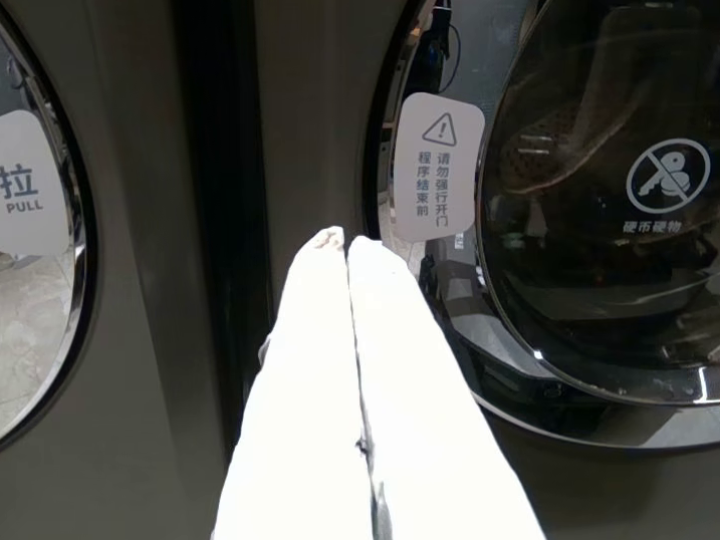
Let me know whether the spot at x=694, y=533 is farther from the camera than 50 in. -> no
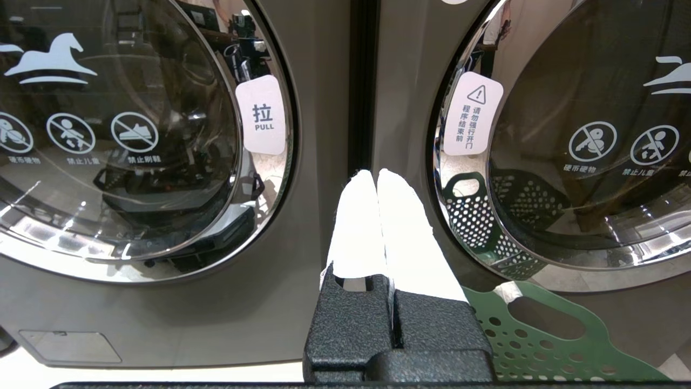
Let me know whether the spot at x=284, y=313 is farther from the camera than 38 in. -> no
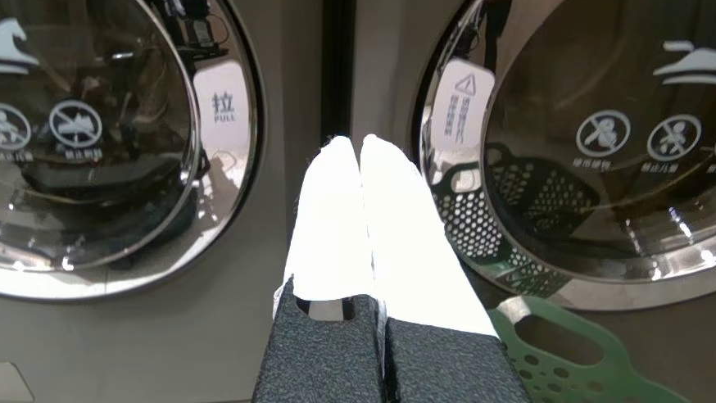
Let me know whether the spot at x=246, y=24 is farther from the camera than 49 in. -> no
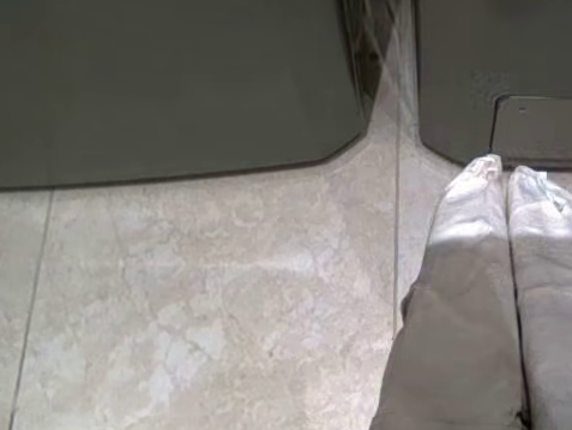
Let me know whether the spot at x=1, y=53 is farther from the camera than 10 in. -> yes
